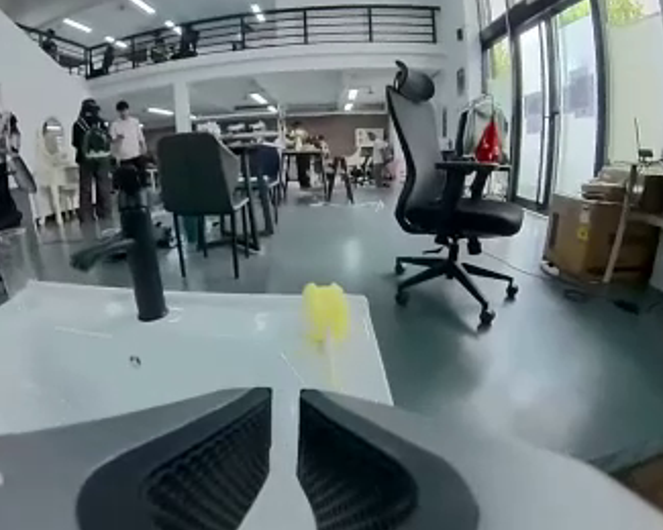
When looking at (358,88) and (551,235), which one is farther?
(358,88)

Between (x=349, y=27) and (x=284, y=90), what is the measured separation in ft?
5.872

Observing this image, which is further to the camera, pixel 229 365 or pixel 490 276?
pixel 490 276

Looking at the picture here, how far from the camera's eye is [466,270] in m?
1.568

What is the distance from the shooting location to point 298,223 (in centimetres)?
292.8

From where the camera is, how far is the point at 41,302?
1.263 ft

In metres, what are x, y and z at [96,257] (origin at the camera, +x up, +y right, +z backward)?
(0.004, -0.264, -0.289)

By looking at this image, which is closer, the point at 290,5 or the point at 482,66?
the point at 482,66

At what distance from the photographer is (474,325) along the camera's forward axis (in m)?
1.284

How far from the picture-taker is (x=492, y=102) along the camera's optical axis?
3556 mm

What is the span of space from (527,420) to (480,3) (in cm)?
566.1

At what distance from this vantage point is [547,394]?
0.894 meters

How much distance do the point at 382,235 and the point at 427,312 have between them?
126.1cm

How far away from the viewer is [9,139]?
165.7 centimetres

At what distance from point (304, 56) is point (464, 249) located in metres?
4.792

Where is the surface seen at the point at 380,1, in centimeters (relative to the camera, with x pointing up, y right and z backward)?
(486.6, 106.9, -460.6)

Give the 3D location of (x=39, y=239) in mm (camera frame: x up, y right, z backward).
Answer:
(210, -2975, -2331)

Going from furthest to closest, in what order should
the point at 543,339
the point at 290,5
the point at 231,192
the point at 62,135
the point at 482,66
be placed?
1. the point at 290,5
2. the point at 482,66
3. the point at 62,135
4. the point at 231,192
5. the point at 543,339

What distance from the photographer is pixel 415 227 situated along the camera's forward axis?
148.0 cm

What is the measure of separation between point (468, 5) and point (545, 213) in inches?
135.83

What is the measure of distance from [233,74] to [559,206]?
563.9cm

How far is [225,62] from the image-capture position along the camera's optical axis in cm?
486.5

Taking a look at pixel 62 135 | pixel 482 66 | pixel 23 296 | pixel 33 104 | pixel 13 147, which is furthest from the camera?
pixel 482 66
